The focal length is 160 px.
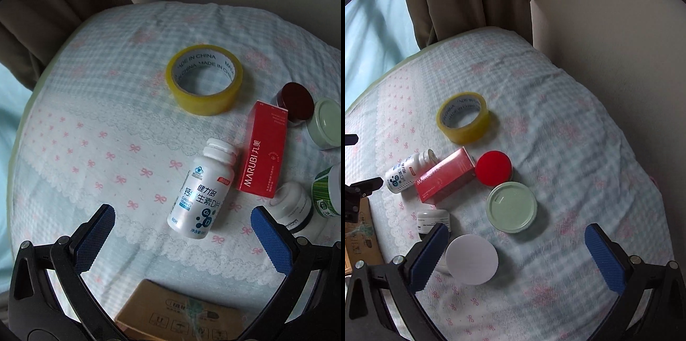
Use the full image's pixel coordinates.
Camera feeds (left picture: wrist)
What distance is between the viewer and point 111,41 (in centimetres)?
23.9

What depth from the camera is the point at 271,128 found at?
5.51 inches

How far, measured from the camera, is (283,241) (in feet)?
0.20

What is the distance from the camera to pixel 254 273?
0.545 ft

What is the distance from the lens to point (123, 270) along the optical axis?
0.656 ft

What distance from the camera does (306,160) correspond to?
15.9 centimetres

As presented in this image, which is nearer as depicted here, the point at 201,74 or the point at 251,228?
the point at 251,228

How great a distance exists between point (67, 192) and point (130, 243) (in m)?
0.14

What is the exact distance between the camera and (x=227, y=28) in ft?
0.62

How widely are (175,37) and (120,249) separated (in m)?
0.35

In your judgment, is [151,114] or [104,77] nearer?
[151,114]

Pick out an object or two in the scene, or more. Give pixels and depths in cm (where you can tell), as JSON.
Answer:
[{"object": "red MARUBI box", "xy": [263, 148], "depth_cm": 14.2}, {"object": "white vitamin bottle", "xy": [201, 190], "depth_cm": 15.6}, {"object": "red-lidded jar", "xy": [297, 101], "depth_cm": 13.4}, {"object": "small white jar", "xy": [292, 207], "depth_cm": 13.0}, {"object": "white-lidded green jar", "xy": [337, 190]}, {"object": "brown cardboard box", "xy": [181, 315]}]

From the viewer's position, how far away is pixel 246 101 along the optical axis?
0.18 meters

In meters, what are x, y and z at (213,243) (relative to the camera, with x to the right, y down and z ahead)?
(0.052, 0.092, 0.182)

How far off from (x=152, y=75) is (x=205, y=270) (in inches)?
11.28

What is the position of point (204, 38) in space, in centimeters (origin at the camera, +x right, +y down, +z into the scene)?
(5.2, -21.7, 19.6)

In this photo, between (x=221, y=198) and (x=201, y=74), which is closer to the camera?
(x=221, y=198)

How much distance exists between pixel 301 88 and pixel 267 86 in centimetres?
5.3
